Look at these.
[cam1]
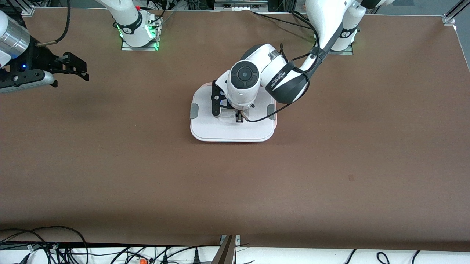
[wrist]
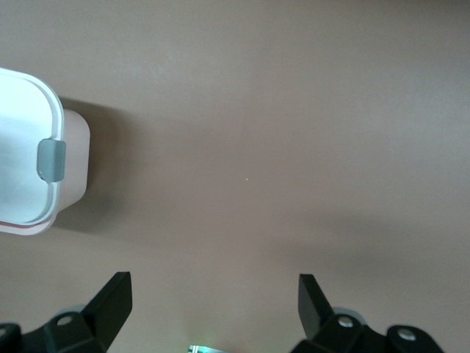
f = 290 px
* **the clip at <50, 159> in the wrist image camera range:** 42.8 centimetres
